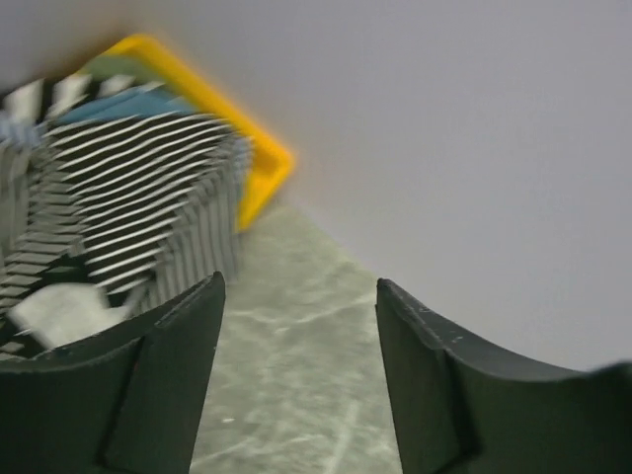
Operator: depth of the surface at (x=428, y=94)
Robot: 13.6in.
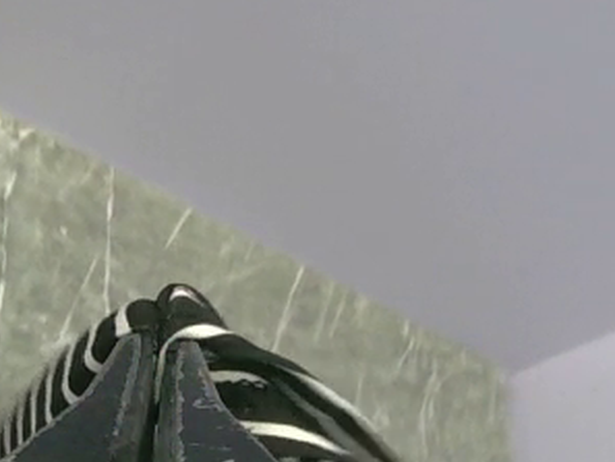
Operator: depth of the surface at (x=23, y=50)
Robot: 26.7in.
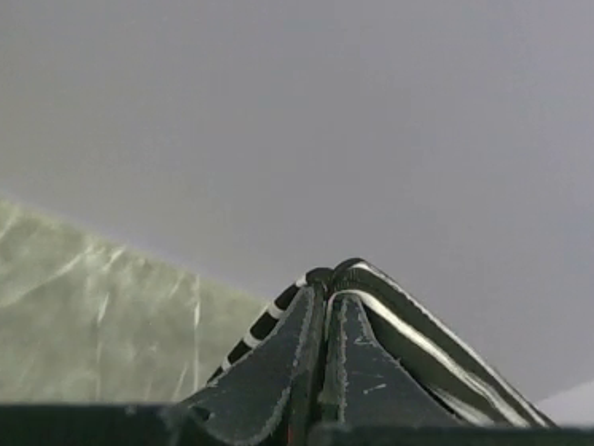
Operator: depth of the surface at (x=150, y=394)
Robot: 23.9in.
